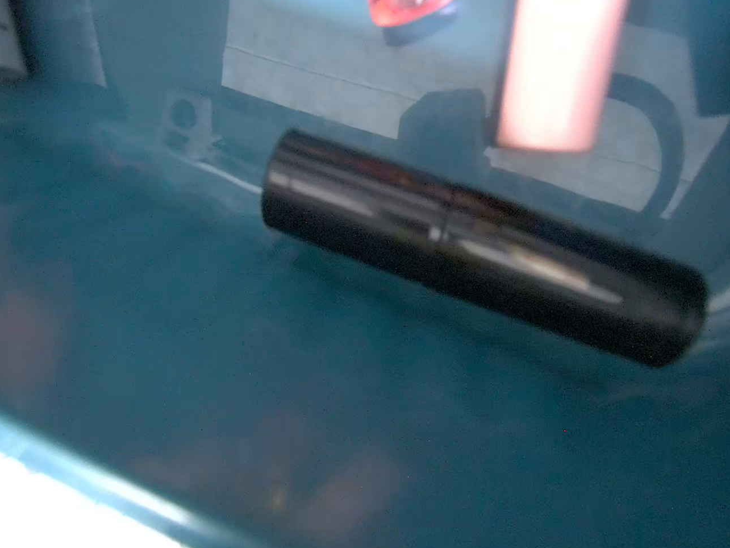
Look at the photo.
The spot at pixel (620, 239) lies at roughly 7.8 centimetres from the camera.
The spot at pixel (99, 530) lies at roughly 14.4 centimetres from the camera.
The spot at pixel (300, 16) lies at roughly 7.7 centimetres from the camera.
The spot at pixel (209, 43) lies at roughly 8.2 centimetres from the camera.
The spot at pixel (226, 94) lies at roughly 8.5 centimetres from the camera.
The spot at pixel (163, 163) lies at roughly 9.2 centimetres from the camera.
